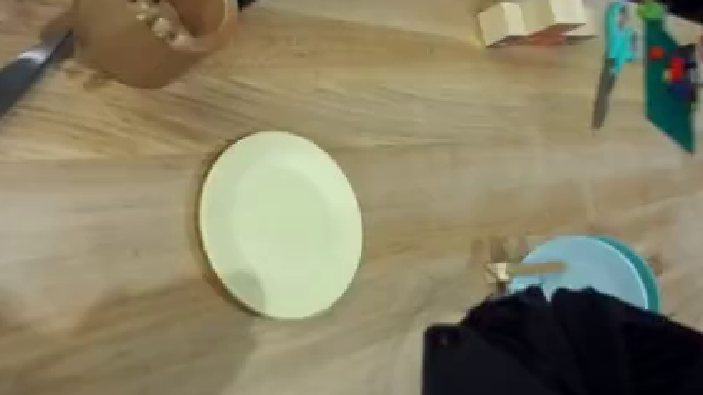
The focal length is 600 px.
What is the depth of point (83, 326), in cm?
28.5
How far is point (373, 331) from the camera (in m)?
0.416
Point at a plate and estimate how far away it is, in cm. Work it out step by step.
Pixel: (278, 218)
Edges: (280, 133), (280, 318)
Apparent size = 318 − 133 = 185 px
Actual size ≈ 11.3 cm
Depth = focal length × actual size / apparent size = 600 × 11.3 / 185 = 36.6 cm
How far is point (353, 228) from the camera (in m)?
0.403
